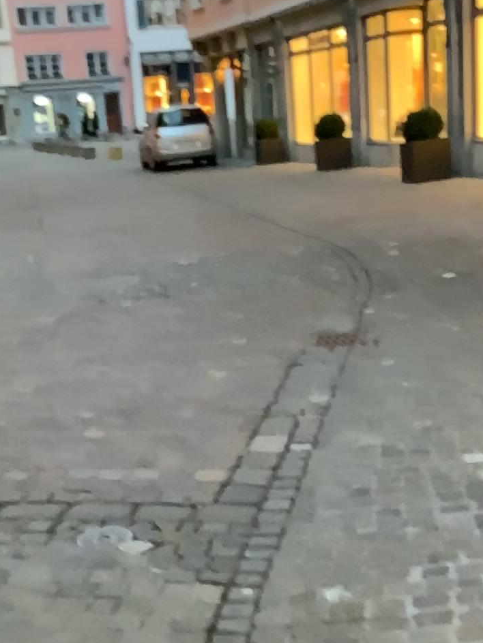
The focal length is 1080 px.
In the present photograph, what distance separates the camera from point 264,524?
3.44 metres

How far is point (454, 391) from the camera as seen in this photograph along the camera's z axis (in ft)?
15.8

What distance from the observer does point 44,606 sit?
9.67 feet

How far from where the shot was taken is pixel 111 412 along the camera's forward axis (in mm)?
4878

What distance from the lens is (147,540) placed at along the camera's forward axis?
339 centimetres

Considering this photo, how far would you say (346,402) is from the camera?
4.79 meters
